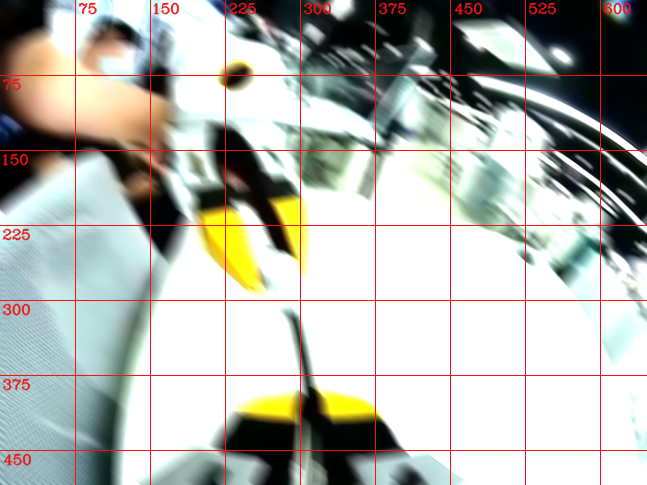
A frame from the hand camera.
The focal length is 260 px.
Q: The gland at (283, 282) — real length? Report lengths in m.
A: 0.031 meters.
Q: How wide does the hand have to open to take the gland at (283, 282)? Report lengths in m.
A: 0.020 meters.
